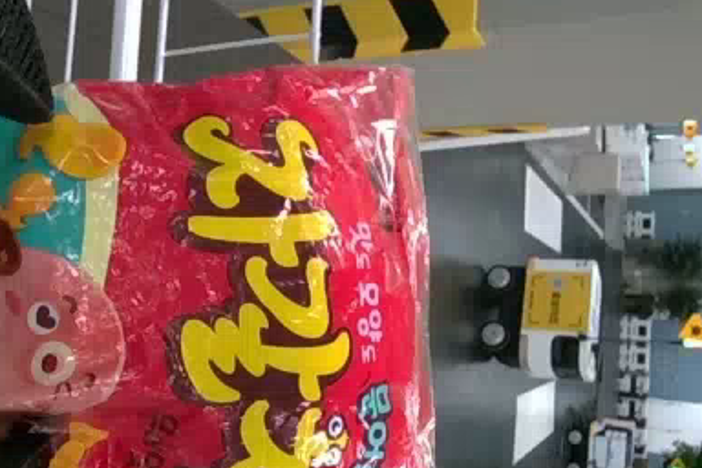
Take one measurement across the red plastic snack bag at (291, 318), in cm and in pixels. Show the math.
Actual span ≈ 8.6 cm
Edges: (120, 320), (424, 318)
Span in the image = sqrt((424 - 120)^2 + (320 - 318)^2) = 304 px
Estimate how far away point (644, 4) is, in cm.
119.3
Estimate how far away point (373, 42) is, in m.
1.416
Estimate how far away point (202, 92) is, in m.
0.192
